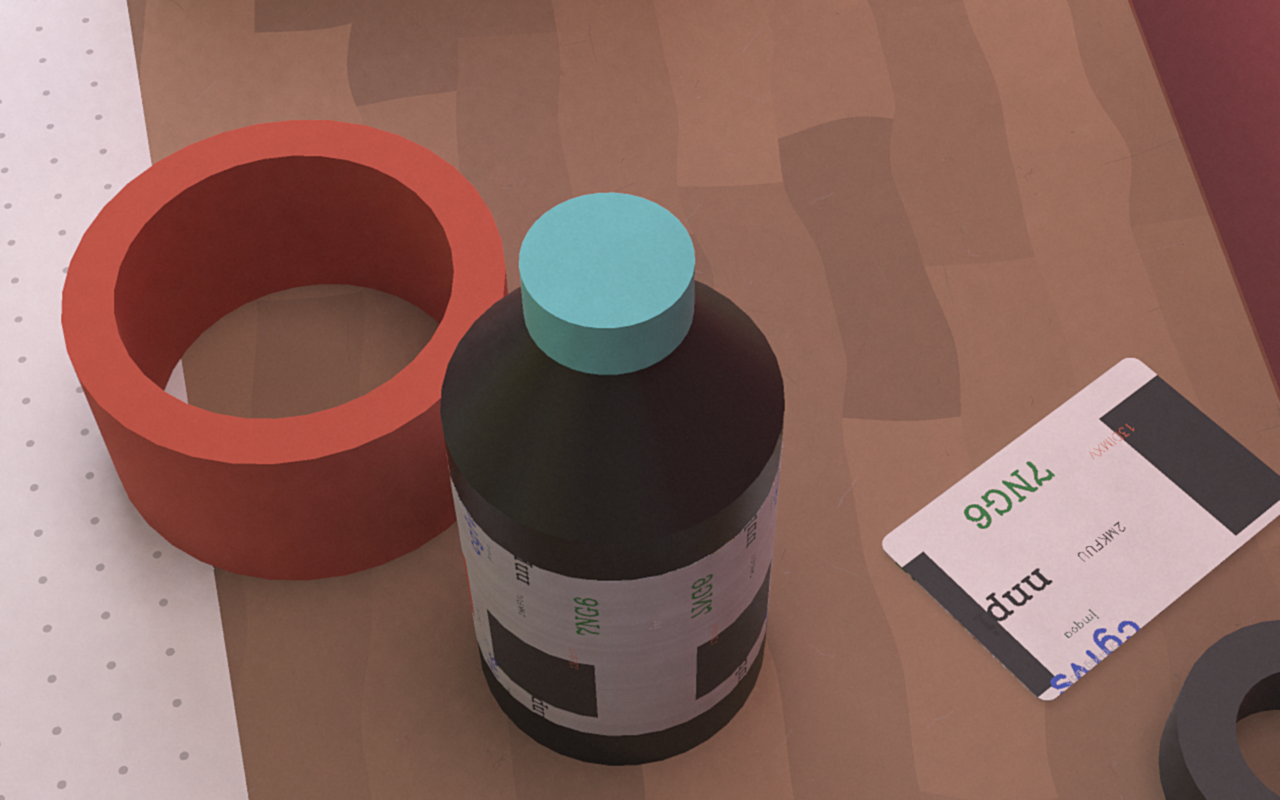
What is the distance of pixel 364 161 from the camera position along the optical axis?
1.506ft

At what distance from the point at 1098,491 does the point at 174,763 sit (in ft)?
0.72

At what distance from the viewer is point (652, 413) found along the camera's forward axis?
0.34m

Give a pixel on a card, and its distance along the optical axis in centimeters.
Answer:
(1087, 527), 45.4 centimeters

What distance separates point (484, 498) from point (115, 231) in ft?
0.47

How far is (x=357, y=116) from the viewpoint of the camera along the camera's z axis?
53.4 cm

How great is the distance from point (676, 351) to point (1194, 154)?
511mm

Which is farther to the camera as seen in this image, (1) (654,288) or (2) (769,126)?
(2) (769,126)

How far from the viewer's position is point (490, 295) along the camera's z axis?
43.5 centimetres

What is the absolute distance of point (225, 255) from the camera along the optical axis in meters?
0.48

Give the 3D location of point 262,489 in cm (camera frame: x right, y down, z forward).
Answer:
(-8.1, 1.9, 41.7)

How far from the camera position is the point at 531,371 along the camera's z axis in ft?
1.12

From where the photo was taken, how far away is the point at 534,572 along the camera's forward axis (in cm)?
36.1

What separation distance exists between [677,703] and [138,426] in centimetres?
12.8

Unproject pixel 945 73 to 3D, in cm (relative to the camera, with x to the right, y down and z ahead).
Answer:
(8.5, -9.0, 54.1)

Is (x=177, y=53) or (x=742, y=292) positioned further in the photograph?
(x=177, y=53)

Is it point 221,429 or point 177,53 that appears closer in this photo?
point 221,429

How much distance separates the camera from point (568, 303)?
1.074 feet
